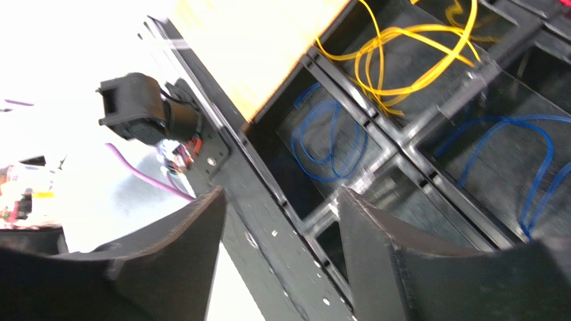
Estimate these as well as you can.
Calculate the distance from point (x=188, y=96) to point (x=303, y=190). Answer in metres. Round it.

About 0.30 m.

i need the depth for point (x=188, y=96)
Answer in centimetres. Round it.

I'd estimate 51 cm.

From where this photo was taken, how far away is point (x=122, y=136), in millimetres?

Approximately 388 mm.

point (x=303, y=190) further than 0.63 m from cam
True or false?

false

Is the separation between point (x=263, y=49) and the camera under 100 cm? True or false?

true

